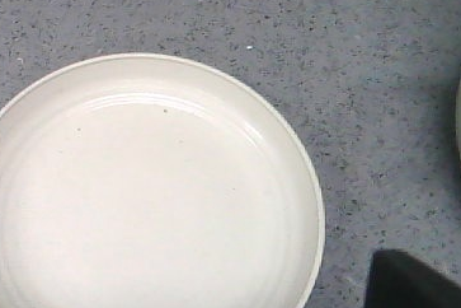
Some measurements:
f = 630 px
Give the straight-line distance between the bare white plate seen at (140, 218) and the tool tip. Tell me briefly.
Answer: 23.0 cm away.
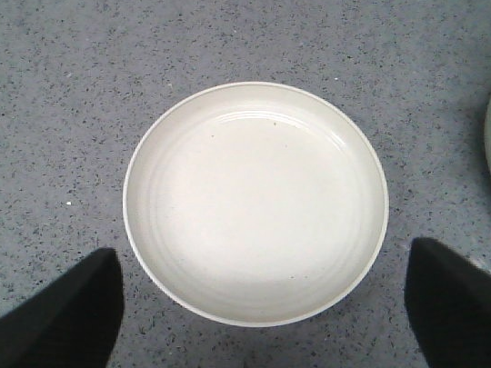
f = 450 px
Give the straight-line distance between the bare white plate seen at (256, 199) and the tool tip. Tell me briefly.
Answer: 22.7 cm away.
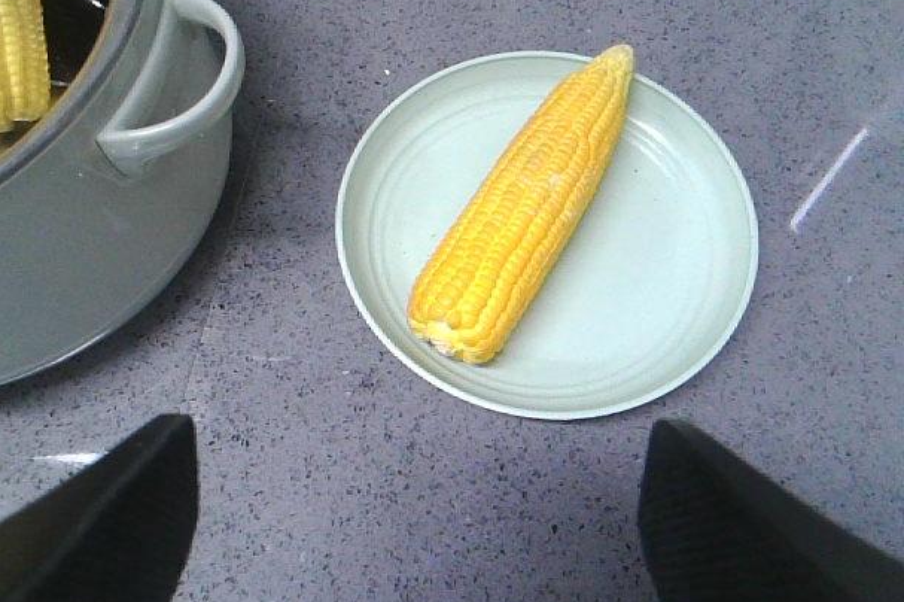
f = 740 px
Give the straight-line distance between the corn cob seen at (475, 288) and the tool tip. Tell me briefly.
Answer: 19.0 cm away.
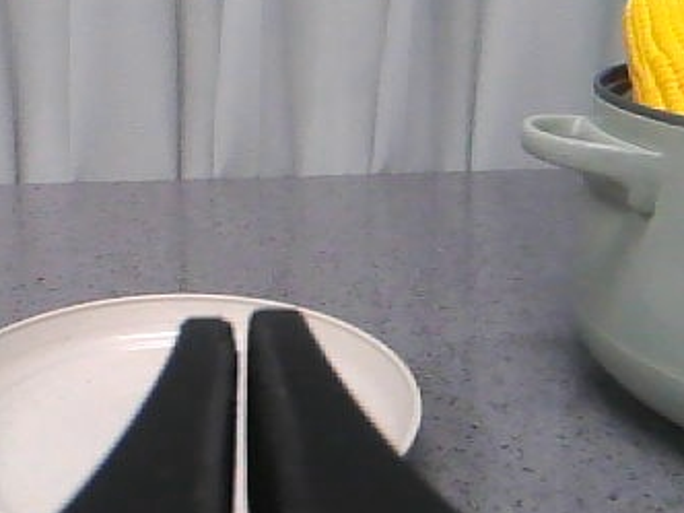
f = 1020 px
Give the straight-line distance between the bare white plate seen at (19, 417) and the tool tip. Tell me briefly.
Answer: 31.9 cm away.
